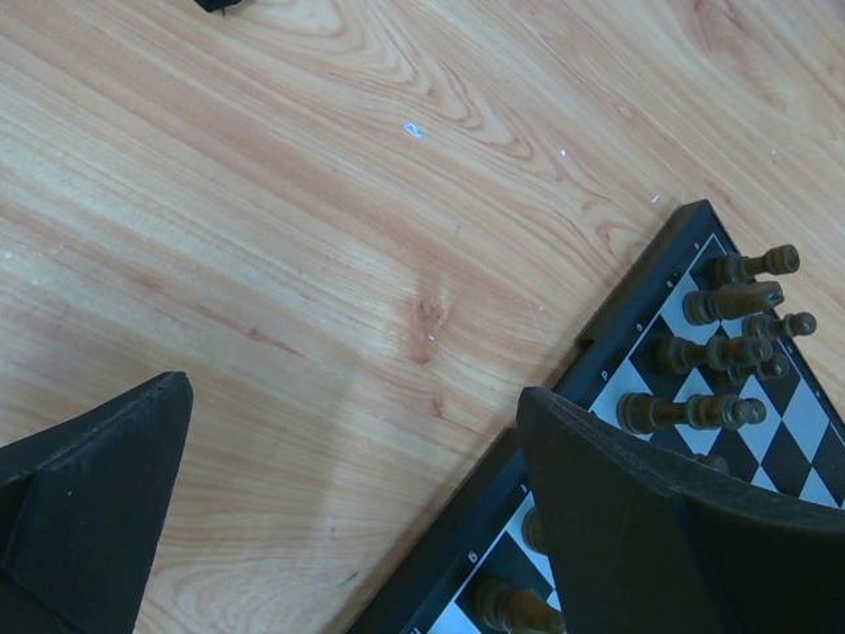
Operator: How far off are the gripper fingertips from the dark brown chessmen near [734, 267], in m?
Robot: Distance from the claw tips to the dark brown chessmen near [734, 267] is estimated at 0.220 m.
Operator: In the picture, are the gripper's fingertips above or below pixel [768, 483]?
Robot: In the picture, the gripper's fingertips are above pixel [768, 483].
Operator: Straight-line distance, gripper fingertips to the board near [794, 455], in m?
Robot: The board near [794, 455] sits 0.264 m from the gripper's fingertips.
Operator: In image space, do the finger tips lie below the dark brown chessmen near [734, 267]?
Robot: Yes.
